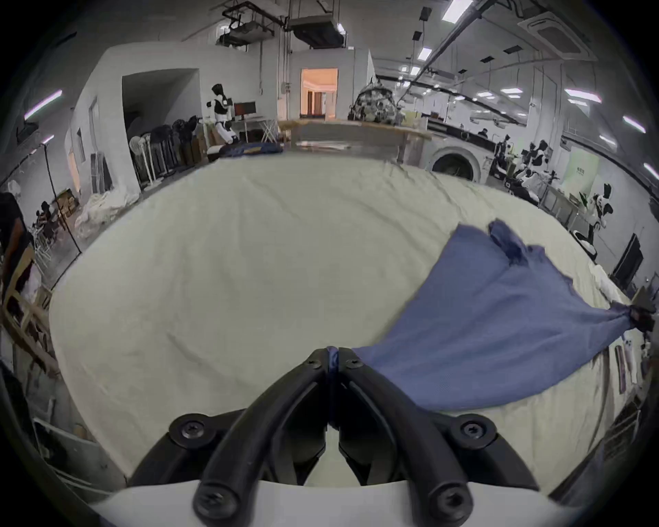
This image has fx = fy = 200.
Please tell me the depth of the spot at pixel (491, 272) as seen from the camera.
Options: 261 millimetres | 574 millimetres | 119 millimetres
261 millimetres
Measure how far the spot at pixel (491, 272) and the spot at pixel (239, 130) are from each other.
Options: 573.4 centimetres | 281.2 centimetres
573.4 centimetres
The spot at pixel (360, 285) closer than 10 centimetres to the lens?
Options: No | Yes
No
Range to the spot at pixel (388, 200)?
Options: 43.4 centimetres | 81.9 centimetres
43.4 centimetres
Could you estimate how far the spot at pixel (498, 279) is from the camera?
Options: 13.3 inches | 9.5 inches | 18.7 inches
9.5 inches
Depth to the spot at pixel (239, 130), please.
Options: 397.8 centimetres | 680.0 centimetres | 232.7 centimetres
397.8 centimetres
